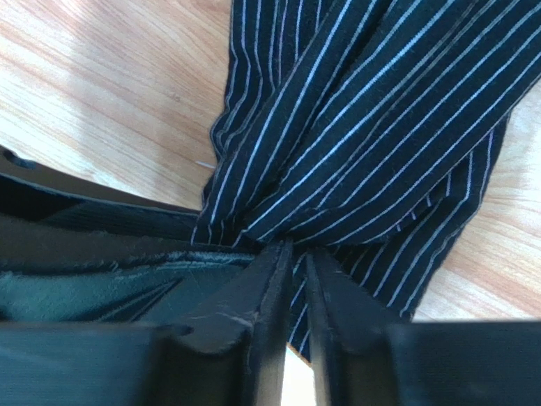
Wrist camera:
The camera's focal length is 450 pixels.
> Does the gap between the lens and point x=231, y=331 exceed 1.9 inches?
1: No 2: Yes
2
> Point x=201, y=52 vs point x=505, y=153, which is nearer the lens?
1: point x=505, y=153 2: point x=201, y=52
1
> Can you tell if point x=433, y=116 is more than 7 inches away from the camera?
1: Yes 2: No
2
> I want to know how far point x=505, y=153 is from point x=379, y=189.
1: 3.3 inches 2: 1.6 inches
2
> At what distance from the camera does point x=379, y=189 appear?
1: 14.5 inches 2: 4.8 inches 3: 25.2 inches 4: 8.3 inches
2
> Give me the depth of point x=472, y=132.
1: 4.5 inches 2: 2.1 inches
1
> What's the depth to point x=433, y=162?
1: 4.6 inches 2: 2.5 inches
1
